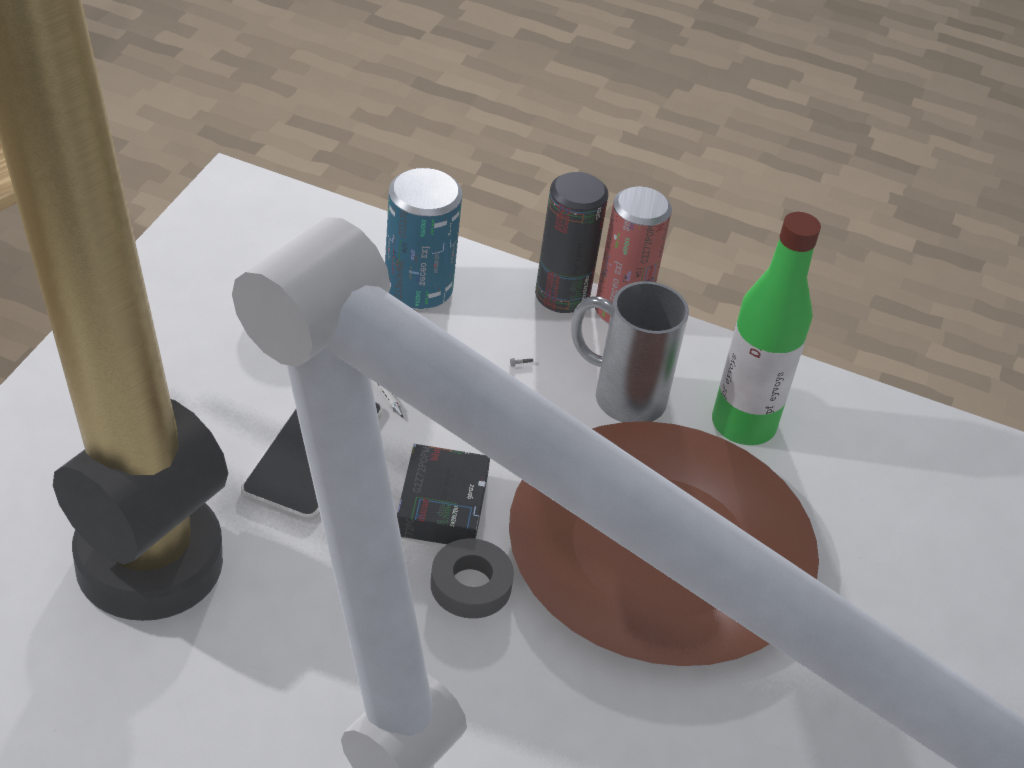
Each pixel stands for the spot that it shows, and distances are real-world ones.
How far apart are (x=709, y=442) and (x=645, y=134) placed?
1.936m

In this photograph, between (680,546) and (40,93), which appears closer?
(680,546)

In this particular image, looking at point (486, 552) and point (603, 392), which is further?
point (603, 392)

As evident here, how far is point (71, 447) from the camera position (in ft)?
4.447

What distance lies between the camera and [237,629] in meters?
1.243

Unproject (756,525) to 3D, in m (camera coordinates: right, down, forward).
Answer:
(0.206, 0.119, 1.359)

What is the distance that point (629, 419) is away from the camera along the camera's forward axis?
4.706ft

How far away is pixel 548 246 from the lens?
1483 mm

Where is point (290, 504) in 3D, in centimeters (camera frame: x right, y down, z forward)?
(-18.2, 9.9, 132.5)

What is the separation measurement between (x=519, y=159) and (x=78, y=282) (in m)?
2.169

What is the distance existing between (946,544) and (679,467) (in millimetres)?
235

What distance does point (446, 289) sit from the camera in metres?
1.509

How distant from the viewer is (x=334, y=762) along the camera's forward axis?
1.171m

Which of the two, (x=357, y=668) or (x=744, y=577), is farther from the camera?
(x=357, y=668)

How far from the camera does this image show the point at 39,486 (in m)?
1.323

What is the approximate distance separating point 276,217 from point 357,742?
0.741 metres

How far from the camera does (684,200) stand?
3.125m
